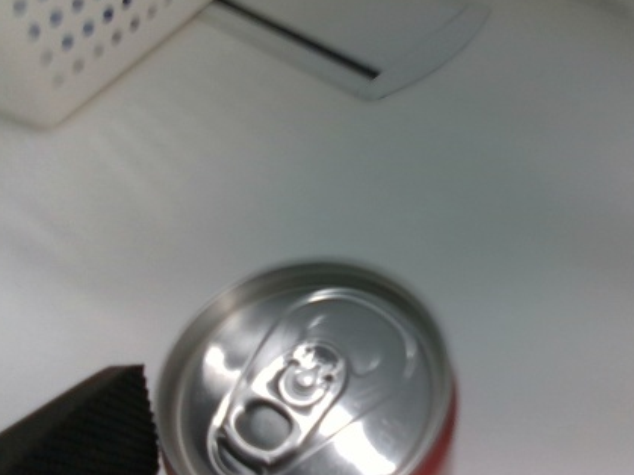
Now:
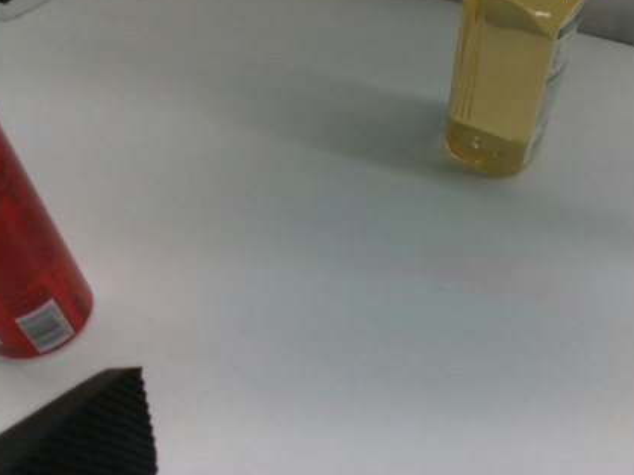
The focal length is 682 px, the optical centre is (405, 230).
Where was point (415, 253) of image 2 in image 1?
out of view
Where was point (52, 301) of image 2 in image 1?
out of view
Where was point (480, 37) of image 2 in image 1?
out of view
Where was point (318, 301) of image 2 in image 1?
out of view
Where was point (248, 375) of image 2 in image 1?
out of view
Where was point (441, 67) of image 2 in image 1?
out of view
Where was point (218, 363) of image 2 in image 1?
out of view
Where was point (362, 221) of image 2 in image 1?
out of view
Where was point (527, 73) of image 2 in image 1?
out of view
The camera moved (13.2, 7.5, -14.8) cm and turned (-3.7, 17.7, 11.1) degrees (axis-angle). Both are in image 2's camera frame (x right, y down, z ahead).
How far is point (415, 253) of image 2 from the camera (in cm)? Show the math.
In image 1: out of view, so can't triangulate
Estimated depth ≈ 41.2 cm
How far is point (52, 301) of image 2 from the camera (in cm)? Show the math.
In image 1: out of view, so can't triangulate
Estimated depth ≈ 32.9 cm
